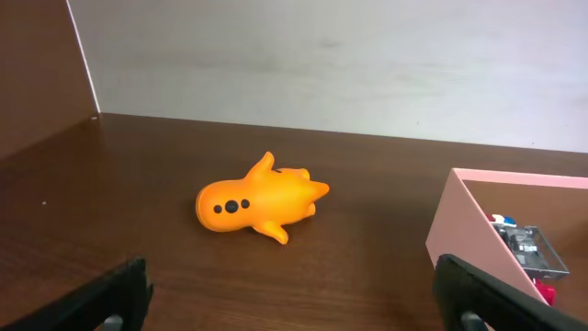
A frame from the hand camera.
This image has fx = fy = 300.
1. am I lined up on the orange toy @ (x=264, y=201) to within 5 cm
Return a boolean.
False
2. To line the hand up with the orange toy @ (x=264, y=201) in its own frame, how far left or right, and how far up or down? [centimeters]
3.3 cm left / 10.4 cm down.
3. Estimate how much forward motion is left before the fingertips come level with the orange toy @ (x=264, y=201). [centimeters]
20.2 cm.
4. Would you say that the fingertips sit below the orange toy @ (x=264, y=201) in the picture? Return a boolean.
True.
